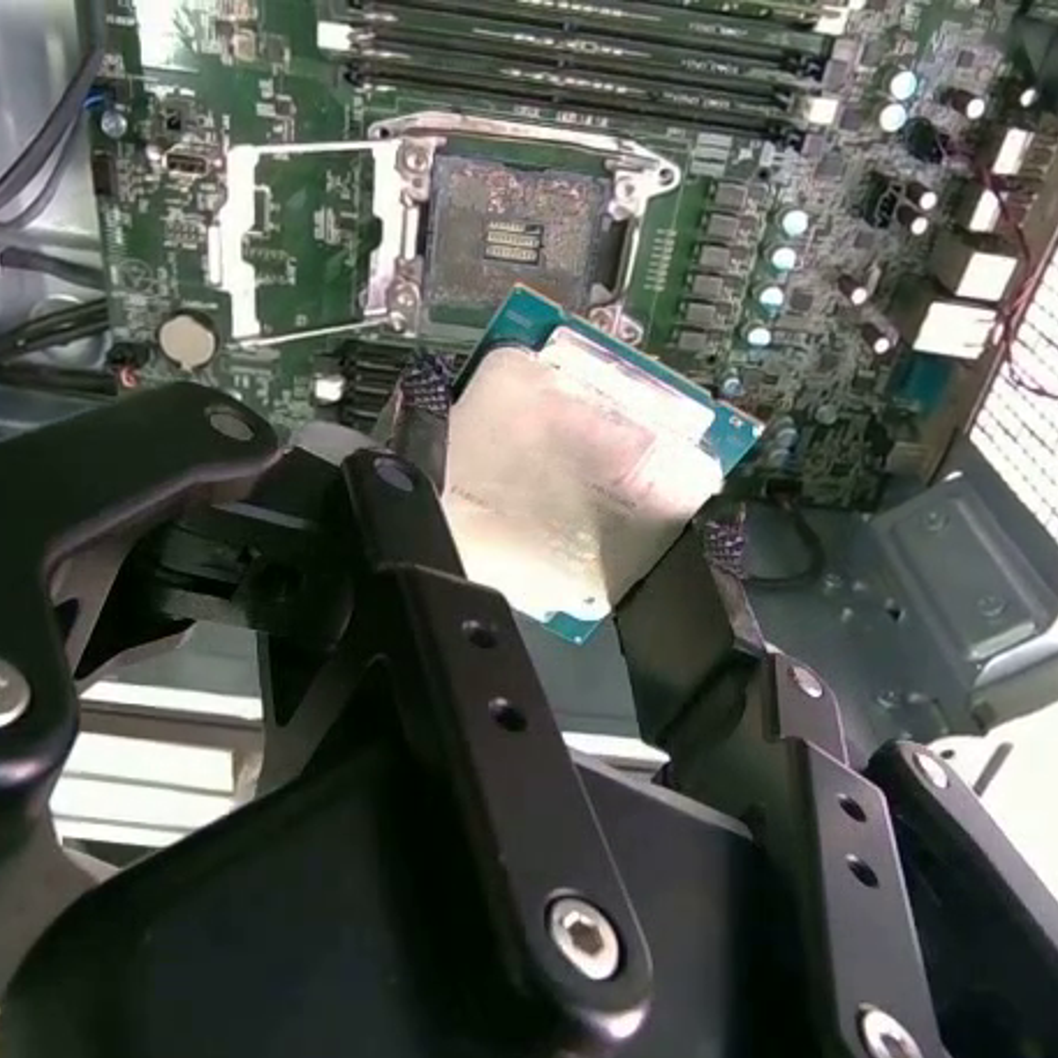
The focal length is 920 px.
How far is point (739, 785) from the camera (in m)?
0.104
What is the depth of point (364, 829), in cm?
7.1
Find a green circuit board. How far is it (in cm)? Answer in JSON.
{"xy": [748, 103], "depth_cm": 28.7}
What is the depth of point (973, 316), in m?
0.297
